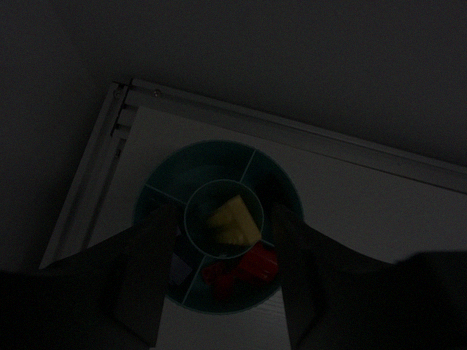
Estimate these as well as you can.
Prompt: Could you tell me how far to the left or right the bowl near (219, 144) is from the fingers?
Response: 0.8cm to the left

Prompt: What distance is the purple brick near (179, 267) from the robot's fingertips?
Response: Approximately 13.8cm

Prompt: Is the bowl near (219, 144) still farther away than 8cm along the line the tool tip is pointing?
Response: Yes

